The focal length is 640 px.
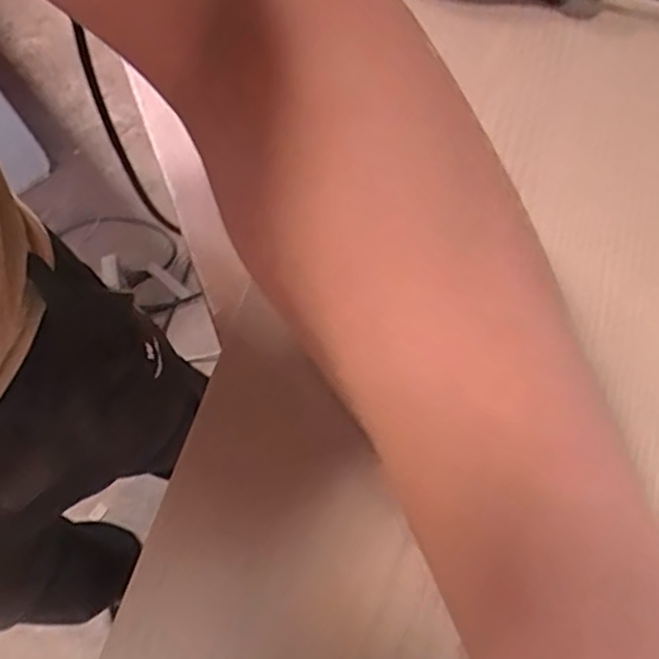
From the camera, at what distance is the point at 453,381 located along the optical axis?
6.27 inches

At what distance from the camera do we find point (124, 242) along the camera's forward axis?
4.696 ft

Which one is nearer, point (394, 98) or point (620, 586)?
point (620, 586)

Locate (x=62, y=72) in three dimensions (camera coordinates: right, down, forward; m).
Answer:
(-0.637, -0.614, 1.556)

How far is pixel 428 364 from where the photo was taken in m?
0.161

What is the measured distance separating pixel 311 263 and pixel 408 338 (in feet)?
0.114

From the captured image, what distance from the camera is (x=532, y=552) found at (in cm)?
14.4

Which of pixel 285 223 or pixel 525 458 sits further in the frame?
pixel 285 223

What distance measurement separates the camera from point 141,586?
21.2cm

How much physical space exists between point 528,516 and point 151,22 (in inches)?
6.85

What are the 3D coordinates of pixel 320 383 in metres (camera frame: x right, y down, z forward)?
(-0.003, 0.019, 0.230)

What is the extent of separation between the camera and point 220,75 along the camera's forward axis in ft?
0.632

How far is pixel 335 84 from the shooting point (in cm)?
16.8

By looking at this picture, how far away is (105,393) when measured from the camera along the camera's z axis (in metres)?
0.572

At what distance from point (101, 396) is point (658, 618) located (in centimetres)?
50.4

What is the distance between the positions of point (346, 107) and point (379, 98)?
0.010 metres

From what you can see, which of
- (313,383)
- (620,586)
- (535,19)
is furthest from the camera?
(535,19)

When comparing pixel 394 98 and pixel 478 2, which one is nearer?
pixel 394 98

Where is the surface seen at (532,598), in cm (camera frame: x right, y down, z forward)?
(4.4, 5.9, 14.1)

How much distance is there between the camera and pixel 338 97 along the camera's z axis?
0.168m

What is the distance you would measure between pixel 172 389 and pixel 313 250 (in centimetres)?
60.2

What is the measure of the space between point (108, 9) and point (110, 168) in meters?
1.361

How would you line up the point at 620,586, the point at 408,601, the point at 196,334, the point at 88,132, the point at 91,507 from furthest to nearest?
the point at 88,132 > the point at 196,334 > the point at 91,507 > the point at 408,601 > the point at 620,586
